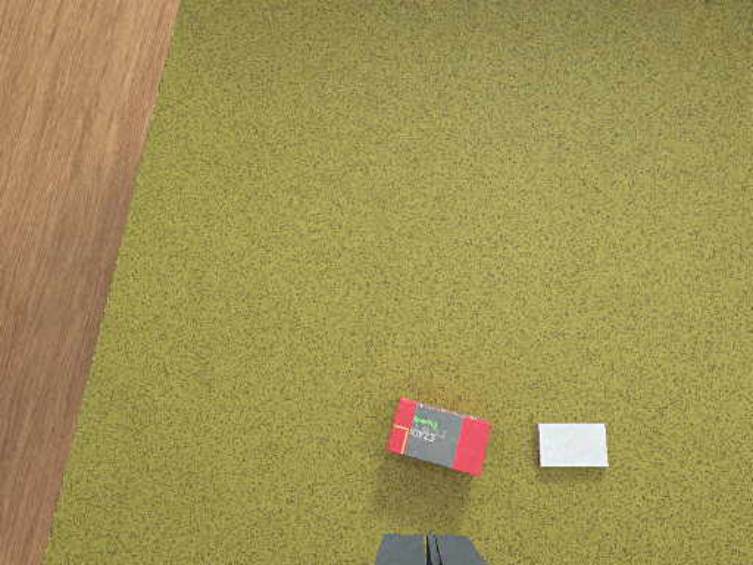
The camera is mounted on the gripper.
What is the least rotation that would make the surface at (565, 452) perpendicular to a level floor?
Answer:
90 deg
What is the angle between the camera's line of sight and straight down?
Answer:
11 deg
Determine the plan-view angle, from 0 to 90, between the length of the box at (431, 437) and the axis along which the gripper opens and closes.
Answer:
14 deg
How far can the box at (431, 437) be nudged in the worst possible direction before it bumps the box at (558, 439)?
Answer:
4.1 centimeters
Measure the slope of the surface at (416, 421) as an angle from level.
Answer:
0 deg
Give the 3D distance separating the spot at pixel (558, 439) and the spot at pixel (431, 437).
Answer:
10.8 centimeters
